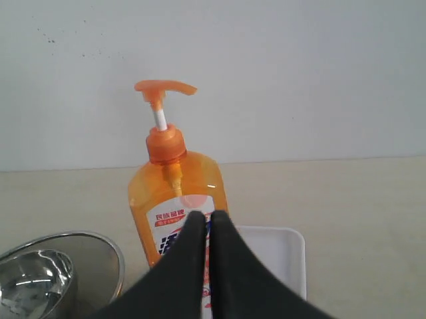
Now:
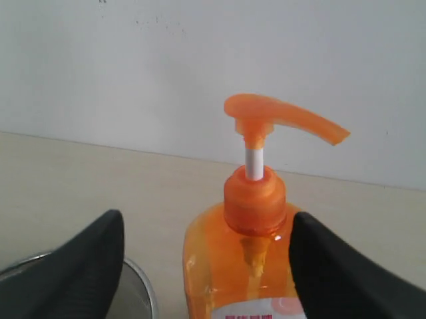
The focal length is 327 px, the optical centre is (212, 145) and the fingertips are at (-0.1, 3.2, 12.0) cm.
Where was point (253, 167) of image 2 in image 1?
[159, 123]
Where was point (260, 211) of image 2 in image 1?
[166, 147]
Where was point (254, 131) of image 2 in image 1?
[155, 99]
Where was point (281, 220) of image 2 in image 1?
[182, 152]
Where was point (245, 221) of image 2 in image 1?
[159, 156]
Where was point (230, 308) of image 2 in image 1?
[157, 209]
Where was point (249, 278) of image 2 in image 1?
[166, 188]
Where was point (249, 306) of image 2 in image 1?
[168, 205]
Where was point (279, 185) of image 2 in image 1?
[177, 133]
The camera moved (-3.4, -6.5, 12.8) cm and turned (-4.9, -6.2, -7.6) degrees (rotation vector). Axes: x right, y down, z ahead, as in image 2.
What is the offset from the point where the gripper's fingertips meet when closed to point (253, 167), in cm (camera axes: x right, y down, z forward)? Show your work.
Same point in image 1: (159, 123)
Lens distortion: small
With the camera's turn undone = (159, 123) rotated by (4.9, 6.2, 7.6) degrees = (200, 91)
Parallax in y = 91 - 167 = -76 px
Pixels from centre = 91 - 145 = -54 px
Depth = (focal length × move down - pixels from centre × move ahead) / parallax = (327 × (-6.5) - (-54) × 12.8) / (-76) = (-2125.5 - (-691.2)) / (-76) = -1434.3 / (-76) = 18.9 cm
Right of the camera = (x - centre x) × depth / focal length = (253 - 212) × 18.9 / 327 = 2.4 cm
Down from the camera = (y - centre y) × depth / focal length = (167 - 145) × 18.9 / 327 = 1.3 cm
From the fingertips = (right, down, depth) - fingertips = (2.4, 1.3, 18.9) - (-0.1, 3.2, 12.0) = (2.5, -1.9, 6.9) cm
Between the fingers? no
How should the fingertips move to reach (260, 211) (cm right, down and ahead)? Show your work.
Same point in image 1: (166, 147)
Lens distortion: small
With the camera's turn undone = (166, 147) rotated by (4.9, 6.2, 7.6) degrees = (203, 115)
Parallax in y = 115 - 211 = -96 px
Pixels from centre = 115 - 145 = -30 px
Depth = (focal length × move down - pixels from centre × move ahead) / parallax = (327 × (-6.5) - (-30) × 12.8) / (-96) = (-2125.5 - (-384)) / (-96) = -1741.5 / (-96) = 18.1 cm
Right of the camera = (x - centre x) × depth / focal length = (260 - 212) × 18.1 / 327 = 2.7 cm
Down from the camera = (y - centre y) × depth / focal length = (211 - 145) × 18.1 / 327 = 3.7 cm
From the fingertips = (right, down, depth) - fingertips = (2.7, 3.7, 18.1) - (-0.1, 3.2, 12.0) = (2.8, 0.5, 6.1) cm
Between the fingers? no
